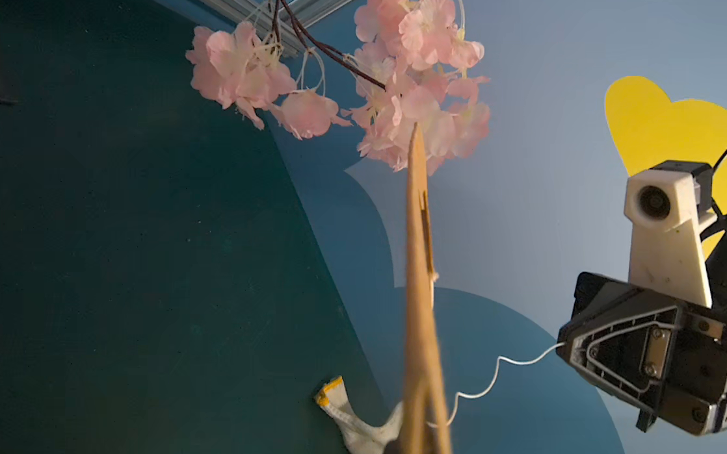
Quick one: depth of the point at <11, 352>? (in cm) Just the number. 29.5
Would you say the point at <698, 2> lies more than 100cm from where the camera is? No
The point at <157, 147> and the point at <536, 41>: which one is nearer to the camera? point at <157, 147>
